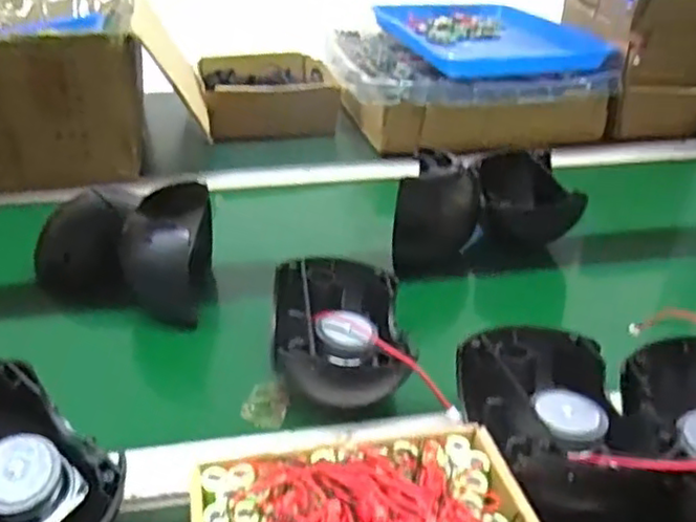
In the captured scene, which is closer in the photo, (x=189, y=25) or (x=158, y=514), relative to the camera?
(x=158, y=514)

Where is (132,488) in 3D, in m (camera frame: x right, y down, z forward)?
(-0.130, 0.137, 0.407)

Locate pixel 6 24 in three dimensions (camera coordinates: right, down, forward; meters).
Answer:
(-0.532, -0.369, 1.042)

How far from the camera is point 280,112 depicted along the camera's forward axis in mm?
906

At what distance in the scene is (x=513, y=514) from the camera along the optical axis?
0.35m

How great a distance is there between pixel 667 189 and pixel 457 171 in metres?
0.46

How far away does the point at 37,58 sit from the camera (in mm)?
702

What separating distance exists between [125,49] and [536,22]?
64.4 cm

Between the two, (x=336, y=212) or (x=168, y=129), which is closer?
(x=336, y=212)

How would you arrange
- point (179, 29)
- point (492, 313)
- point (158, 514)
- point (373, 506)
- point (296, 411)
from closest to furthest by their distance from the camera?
point (373, 506) < point (158, 514) < point (296, 411) < point (492, 313) < point (179, 29)

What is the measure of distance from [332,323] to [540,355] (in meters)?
0.14

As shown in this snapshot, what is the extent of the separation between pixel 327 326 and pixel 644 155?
637 millimetres

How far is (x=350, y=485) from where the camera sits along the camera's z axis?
323mm

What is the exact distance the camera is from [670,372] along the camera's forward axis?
458 mm

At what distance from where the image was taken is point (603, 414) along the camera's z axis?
1.348 feet

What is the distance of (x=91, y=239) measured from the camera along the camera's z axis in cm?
58.8

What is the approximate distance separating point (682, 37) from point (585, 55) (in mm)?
113

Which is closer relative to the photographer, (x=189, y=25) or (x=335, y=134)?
(x=335, y=134)

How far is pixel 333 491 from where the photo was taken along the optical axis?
318 millimetres

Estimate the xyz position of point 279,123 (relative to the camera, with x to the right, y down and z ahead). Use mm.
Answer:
(-92, -185, 917)

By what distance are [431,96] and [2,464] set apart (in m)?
0.65

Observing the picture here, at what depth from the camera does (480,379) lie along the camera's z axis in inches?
17.04

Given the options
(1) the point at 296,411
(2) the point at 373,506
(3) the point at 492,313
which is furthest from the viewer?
(3) the point at 492,313
